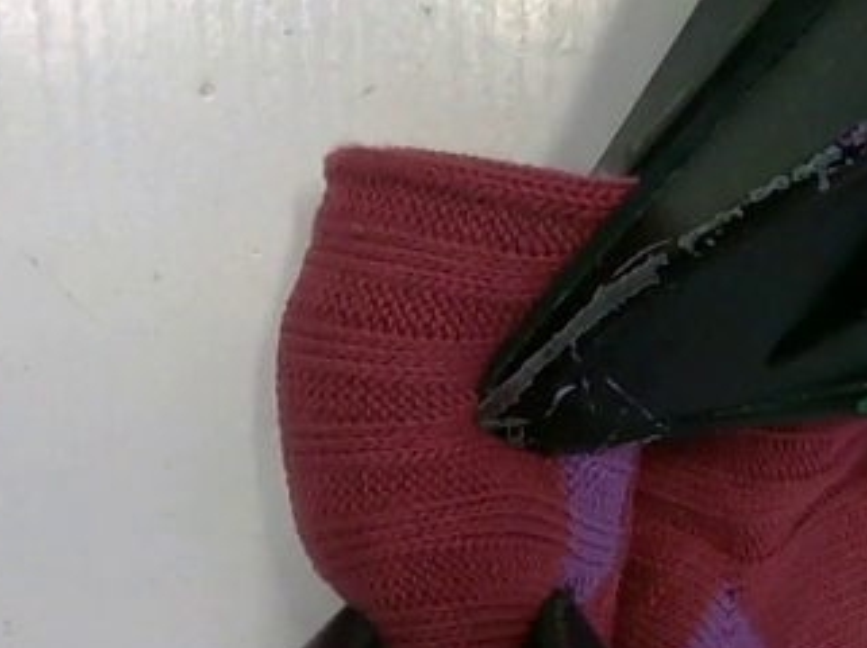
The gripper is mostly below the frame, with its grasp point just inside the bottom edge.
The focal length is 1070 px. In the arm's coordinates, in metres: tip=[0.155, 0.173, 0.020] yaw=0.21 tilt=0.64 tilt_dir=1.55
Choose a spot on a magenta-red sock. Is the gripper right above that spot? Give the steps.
Magenta-red sock: pixel (428, 411)
Where the gripper would land: (462, 617)
Gap right in the image ≈ -0.005 m
Gap up in the image ≈ 0.032 m
Image right, in the arm's axes = (cos(yaw), sin(yaw)) = (cos(0.21), sin(0.21)) = (0.978, 0.208)
Image up, in the arm's axes = (-sin(yaw), cos(yaw)) = (-0.208, 0.978)
Move = gap right × image right + gap up × image up = -0.005 × (0.978, 0.208) + 0.032 × (-0.208, 0.978) = (-0.012, 0.030) m
Goal = tip + move = (0.155, 0.173) + (-0.012, 0.030) = (0.143, 0.203) m
Distance to move = √((-0.012)² + 0.030²) = 0.032 m
Lined up (within 0.02 m)? 0.032 ≥ 0.02, so no
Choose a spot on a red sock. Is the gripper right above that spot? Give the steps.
Red sock: pixel (428, 465)
Where the gripper would land: (462, 617)
Gap right in the image ≈ -0.005 m
Gap up in the image ≈ 0.026 m
Image right, in the arm's axes = (cos(yaw), sin(yaw)) = (cos(0.21), sin(0.21)) = (0.978, 0.208)
Image up, in the arm's axes = (-sin(yaw), cos(yaw)) = (-0.208, 0.978)
Move = gap right × image right + gap up × image up = -0.005 × (0.978, 0.208) + 0.026 × (-0.208, 0.978) = (-0.010, 0.024) m
Goal = tip + move = (0.155, 0.173) + (-0.010, 0.024) = (0.145, 0.197) m
Distance to move = √((-0.010)² + 0.024²) = 0.026 m
Lined up (within 0.02 m)? 0.026 ≥ 0.02, so no
